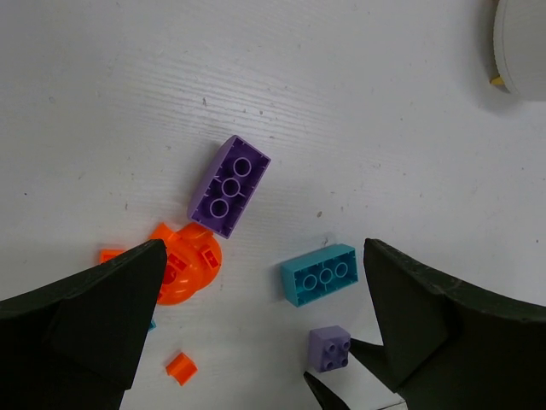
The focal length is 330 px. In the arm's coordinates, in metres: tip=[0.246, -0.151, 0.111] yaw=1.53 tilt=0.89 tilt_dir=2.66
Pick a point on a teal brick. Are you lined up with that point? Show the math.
Teal brick: pixel (320, 273)
Spot straight below the gripper: (208, 222)
Gap right in the picture: about 0.092 m
Gap up in the picture: about -0.049 m
Picture right, in the arm's axes = (cos(yaw), sin(yaw)) = (cos(1.53), sin(1.53)) = (0.041, 0.999)
Picture up, in the arm's axes = (-sin(yaw), cos(yaw)) = (-0.999, 0.041)
Move = gap right * picture right + gap up * picture up = 0.092 * (0.041, 0.999) + (-0.049) * (-0.999, 0.041) = (0.053, 0.090) m
Target = tip + move = (0.246, -0.151) + (0.053, 0.090) = (0.299, -0.061) m
Distance to move = sqrt(0.053^2 + 0.090^2) = 0.104 m
Lined up (within 0.02 m)? 0.104 >= 0.02, so no
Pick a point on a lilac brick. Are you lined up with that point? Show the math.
Lilac brick: pixel (328, 348)
Spot straight below the gripper: (208, 222)
Gap right in the picture: about 0.103 m
Gap up in the picture: about -0.118 m
Picture right, in the arm's axes = (cos(yaw), sin(yaw)) = (cos(1.53), sin(1.53)) = (0.041, 0.999)
Picture up, in the arm's axes = (-sin(yaw), cos(yaw)) = (-0.999, 0.041)
Move = gap right * picture right + gap up * picture up = 0.103 * (0.041, 0.999) + (-0.118) * (-0.999, 0.041) = (0.122, 0.098) m
Target = tip + move = (0.246, -0.151) + (0.122, 0.098) = (0.368, -0.053) m
Distance to move = sqrt(0.122^2 + 0.098^2) = 0.156 m
Lined up (within 0.02 m)? 0.156 >= 0.02, so no
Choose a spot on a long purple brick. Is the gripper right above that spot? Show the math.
Long purple brick: pixel (229, 185)
Spot straight below the gripper: (208, 222)
Gap right in the picture: about 0.017 m
Gap up in the picture: about 0.024 m
Picture right, in the arm's axes = (cos(yaw), sin(yaw)) = (cos(1.53), sin(1.53)) = (0.041, 0.999)
Picture up, in the arm's axes = (-sin(yaw), cos(yaw)) = (-0.999, 0.041)
Move = gap right * picture right + gap up * picture up = 0.017 * (0.041, 0.999) + 0.024 * (-0.999, 0.041) = (-0.023, 0.018) m
Target = tip + move = (0.246, -0.151) + (-0.023, 0.018) = (0.223, -0.133) m
Distance to move = sqrt((-0.023)^2 + 0.018^2) = 0.029 m
Lined up (within 0.02 m)? 0.029 >= 0.02, so no
